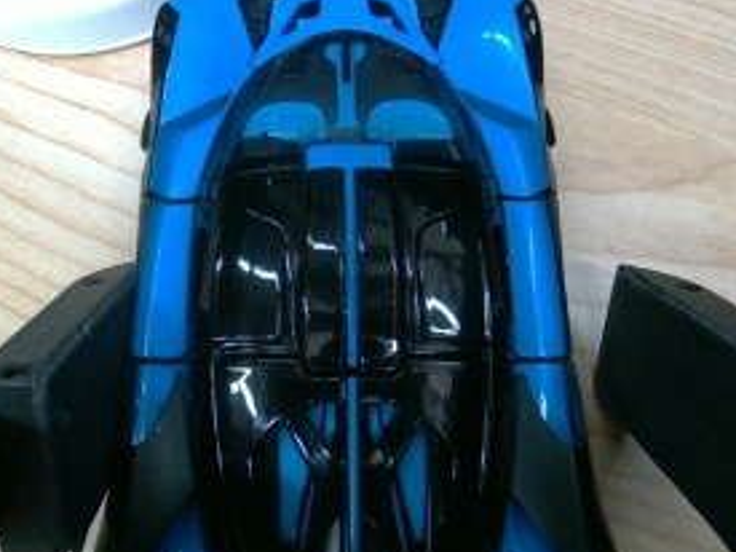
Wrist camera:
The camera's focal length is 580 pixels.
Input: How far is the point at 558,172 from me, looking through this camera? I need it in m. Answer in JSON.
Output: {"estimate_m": 0.119}
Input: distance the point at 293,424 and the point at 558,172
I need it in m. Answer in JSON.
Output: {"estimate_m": 0.077}
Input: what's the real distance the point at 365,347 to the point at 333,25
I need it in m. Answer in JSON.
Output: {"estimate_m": 0.047}
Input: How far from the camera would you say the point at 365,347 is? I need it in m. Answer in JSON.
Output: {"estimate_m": 0.073}
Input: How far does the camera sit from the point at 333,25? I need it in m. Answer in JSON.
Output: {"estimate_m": 0.085}
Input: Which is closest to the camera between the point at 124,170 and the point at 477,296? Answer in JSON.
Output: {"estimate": "point at 477,296"}
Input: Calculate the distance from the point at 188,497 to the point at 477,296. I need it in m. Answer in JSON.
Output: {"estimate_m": 0.044}
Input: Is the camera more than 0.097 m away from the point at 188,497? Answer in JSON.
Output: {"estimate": false}
